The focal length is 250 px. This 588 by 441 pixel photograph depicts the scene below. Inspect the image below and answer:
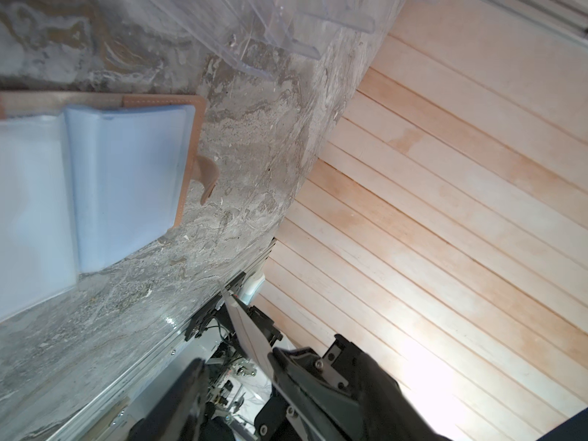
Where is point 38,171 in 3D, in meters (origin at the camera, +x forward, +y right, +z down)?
(0.094, -0.103, -0.019)

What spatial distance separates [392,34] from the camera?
0.598 meters

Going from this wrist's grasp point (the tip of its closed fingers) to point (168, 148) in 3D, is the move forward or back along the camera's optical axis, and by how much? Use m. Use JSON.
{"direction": "forward", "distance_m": 0.051}

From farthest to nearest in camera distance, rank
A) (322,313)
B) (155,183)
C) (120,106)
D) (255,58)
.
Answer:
1. (322,313)
2. (255,58)
3. (155,183)
4. (120,106)

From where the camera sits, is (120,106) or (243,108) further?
(243,108)

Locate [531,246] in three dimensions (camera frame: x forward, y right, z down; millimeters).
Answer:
(632, 575, 61)

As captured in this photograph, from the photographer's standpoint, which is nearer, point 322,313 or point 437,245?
point 437,245

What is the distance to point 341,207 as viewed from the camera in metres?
0.734

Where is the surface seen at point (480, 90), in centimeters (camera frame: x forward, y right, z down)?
(58.4, 41.6, -27.3)

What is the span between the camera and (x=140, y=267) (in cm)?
20.5

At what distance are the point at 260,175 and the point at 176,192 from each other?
17.1cm

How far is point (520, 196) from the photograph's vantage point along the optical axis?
613 millimetres

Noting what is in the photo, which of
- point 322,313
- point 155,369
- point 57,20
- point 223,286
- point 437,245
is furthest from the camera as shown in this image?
point 322,313

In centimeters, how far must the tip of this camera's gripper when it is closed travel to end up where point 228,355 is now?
61.5

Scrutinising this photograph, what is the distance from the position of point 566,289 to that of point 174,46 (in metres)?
0.915

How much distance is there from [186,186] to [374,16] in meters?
0.398

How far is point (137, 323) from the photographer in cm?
25.4

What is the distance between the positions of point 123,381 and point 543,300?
91.9 cm

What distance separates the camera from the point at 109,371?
0.851ft

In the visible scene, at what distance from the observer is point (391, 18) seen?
50.1cm

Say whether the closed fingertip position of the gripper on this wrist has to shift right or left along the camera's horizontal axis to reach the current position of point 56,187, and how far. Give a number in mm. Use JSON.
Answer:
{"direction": "left", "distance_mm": 100}

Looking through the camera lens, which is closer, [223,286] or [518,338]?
[223,286]

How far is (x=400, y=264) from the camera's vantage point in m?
0.729

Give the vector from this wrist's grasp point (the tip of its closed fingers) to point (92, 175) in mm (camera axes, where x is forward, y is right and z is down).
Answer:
(20, -92, -73)

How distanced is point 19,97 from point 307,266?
769 mm

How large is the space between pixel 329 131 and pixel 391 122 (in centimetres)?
18.4

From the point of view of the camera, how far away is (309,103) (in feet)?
1.161
